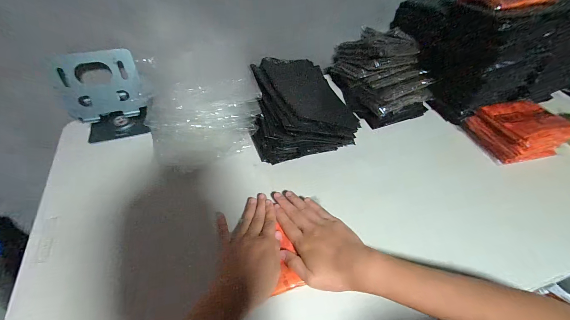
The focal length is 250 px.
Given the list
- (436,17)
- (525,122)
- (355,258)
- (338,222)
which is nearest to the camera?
(355,258)

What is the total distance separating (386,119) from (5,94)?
1103 mm

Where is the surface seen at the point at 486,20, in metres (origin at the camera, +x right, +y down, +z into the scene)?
(0.377, -0.260, 0.467)

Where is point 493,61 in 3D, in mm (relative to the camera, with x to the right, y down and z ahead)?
(388, -183, 464)

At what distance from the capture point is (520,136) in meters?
0.465

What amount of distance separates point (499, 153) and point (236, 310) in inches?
22.85

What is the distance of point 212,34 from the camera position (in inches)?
21.46

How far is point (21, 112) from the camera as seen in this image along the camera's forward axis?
0.799m

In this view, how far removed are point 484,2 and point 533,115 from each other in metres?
0.244

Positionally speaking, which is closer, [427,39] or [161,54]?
[161,54]

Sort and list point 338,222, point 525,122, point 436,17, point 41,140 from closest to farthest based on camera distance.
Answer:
point 338,222, point 525,122, point 436,17, point 41,140

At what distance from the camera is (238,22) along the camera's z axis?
0.571 metres

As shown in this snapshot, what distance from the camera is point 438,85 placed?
59.5cm

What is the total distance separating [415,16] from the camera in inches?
23.71

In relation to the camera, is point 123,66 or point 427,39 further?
point 427,39

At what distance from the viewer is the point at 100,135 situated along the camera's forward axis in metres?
0.547

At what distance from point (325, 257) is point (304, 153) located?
0.704 ft

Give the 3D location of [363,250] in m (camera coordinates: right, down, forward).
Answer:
(0.105, 0.120, 0.331)

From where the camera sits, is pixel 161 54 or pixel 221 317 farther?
pixel 161 54

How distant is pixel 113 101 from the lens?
518 millimetres

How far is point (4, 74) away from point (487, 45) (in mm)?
1238

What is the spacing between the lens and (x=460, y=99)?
1.812 ft

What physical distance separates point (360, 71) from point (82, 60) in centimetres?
56.8
